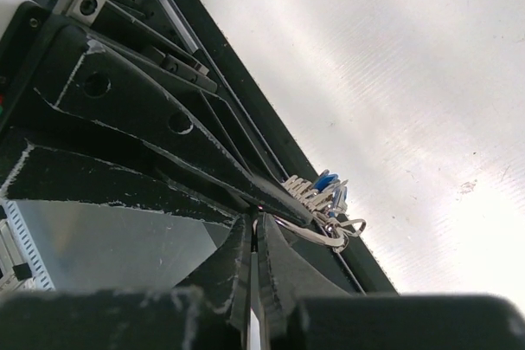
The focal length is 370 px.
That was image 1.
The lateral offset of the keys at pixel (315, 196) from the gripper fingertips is four centimetres right.
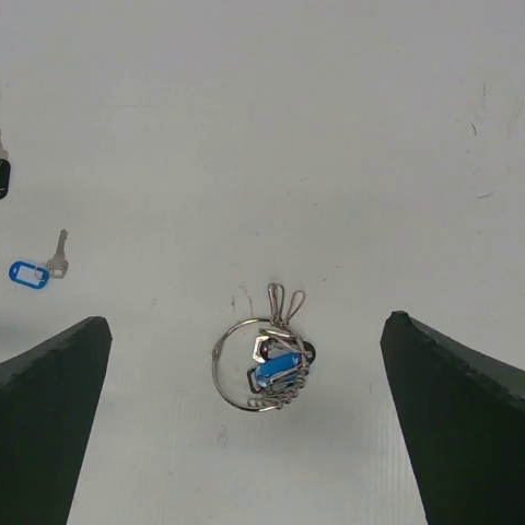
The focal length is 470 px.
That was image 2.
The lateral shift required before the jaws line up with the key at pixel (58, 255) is nineteen centimetres left.
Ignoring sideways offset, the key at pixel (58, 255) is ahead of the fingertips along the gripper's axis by twenty-four centimetres.
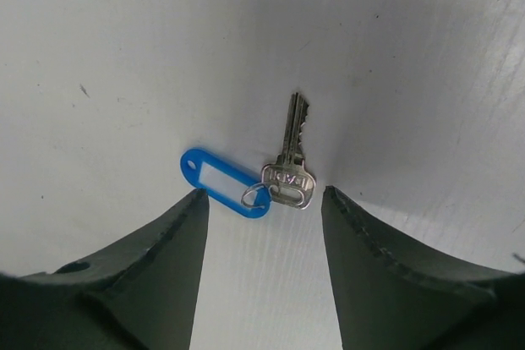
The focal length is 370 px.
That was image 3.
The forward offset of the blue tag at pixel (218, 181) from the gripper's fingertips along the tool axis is two centimetres.
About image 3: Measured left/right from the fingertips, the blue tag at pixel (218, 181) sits two centimetres left.
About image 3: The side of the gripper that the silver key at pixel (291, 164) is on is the right.
